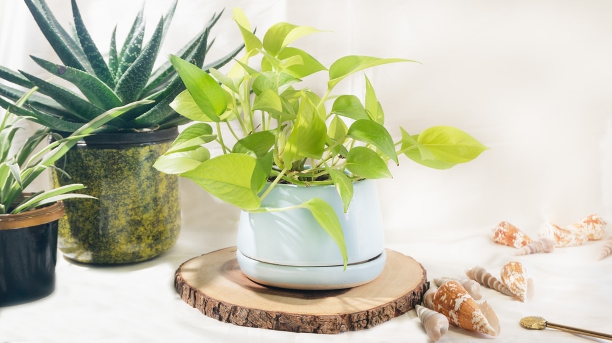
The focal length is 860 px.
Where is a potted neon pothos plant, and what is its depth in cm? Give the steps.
Position in the image: (298, 160)
Edges: (179, 57), (384, 260)
Apparent size = sqrt((384 - 179)^2 + (260 - 57)^2) = 289 px
Real size: about 26.9 cm
Distance = focal length * real size / apparent size = 860 * 26.9 / 289 = 80.0 cm
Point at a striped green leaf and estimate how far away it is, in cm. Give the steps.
Position in the image: (84, 84)
Edges: (32, 56), (122, 104)
Apparent size = sqrt((122 - 32)^2 + (104 - 56)^2) = 102 px
Real size: about 10.2 cm
Distance = focal length * real size / apparent size = 860 * 10.2 / 102 = 86.0 cm
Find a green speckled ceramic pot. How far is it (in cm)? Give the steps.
Position in the image: (119, 199)
Edges: (106, 263), (133, 133)
Apparent size = sqrt((133 - 106)^2 + (263 - 133)^2) = 133 px
Real size: about 14.2 cm
Distance = focal length * real size / apparent size = 860 * 14.2 / 133 = 91.8 cm
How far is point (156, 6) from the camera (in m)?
1.092
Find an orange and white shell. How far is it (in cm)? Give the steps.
Position in the image: (465, 309)
Edges: (436, 290), (499, 331)
Apparent size = sqrt((499 - 436)^2 + (331 - 290)^2) = 75 px
Real size: about 6.8 cm
Distance = focal length * real size / apparent size = 860 * 6.8 / 75 = 78.0 cm
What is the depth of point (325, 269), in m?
0.804
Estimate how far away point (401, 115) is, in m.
1.096
